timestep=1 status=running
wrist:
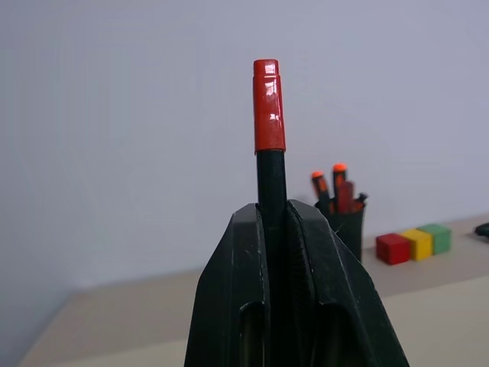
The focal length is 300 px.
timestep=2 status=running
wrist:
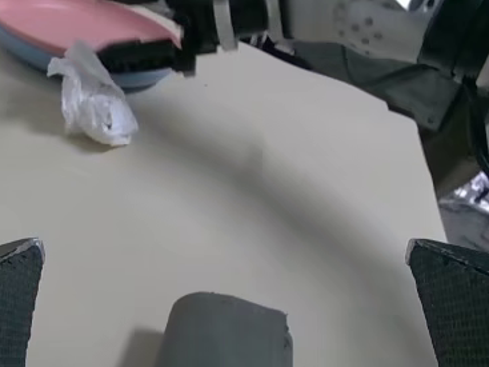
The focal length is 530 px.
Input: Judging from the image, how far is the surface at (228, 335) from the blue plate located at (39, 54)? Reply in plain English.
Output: Close to 33 cm.
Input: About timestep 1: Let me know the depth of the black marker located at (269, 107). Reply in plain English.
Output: Approximately 10 cm.
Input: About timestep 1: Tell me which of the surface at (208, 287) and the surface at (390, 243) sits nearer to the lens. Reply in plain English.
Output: The surface at (208, 287) is closest.
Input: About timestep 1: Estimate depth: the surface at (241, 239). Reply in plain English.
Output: I'd say 8 cm.
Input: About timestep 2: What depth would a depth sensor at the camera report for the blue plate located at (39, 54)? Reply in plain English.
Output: 44 cm or so.
